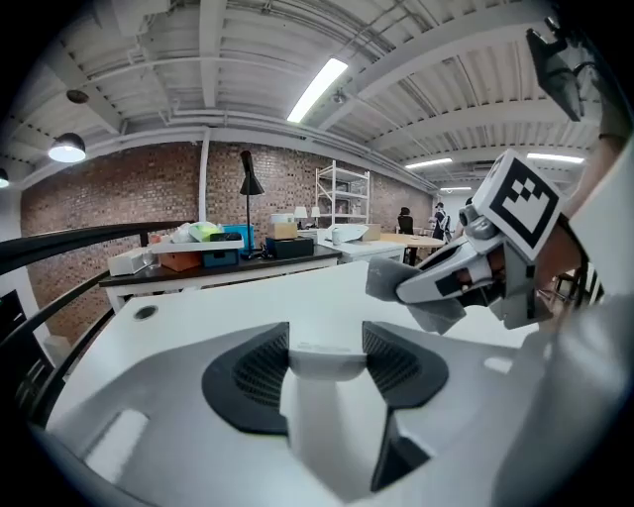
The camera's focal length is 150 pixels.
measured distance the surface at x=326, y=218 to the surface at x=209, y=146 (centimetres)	260
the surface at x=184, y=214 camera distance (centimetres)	191
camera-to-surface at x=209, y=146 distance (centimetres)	187
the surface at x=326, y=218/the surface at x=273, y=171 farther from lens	surface at x=326, y=218
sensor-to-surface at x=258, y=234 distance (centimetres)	259
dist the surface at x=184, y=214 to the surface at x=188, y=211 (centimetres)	8
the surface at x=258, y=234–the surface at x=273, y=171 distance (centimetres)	119
